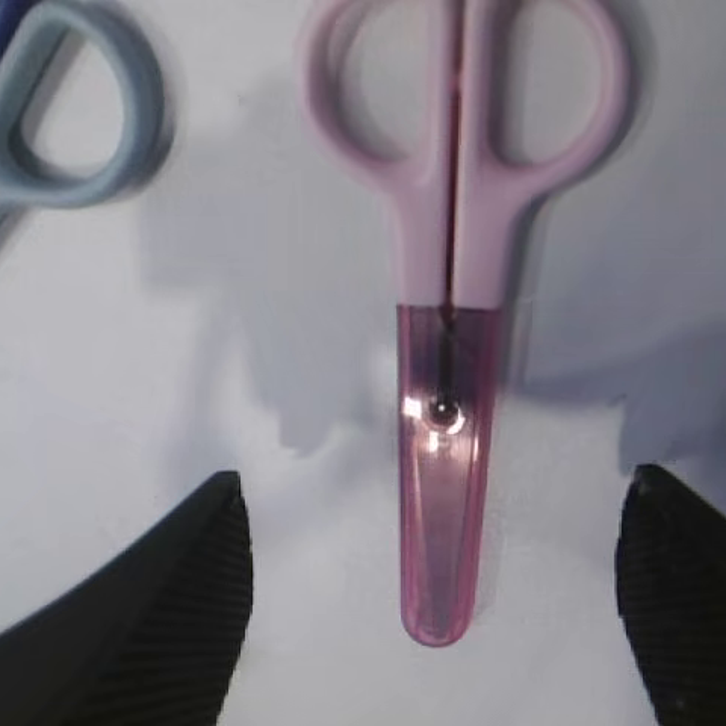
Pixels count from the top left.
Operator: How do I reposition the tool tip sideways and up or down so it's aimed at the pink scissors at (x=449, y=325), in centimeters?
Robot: 0.4 cm right / 2.1 cm up.
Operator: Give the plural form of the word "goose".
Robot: Geese
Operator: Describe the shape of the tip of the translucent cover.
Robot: Rounded
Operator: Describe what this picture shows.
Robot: A pair of pink scissors with a translucent pink blade cover lies on a white surface between two dark ribbed gripper fingers, with part of a blue-grey looped handle at the upper left.
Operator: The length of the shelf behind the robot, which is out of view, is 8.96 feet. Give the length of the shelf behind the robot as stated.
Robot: The shelf behind the robot is 8.96 feet long.
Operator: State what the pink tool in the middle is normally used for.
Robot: It is normally used for cutting things such as paper.
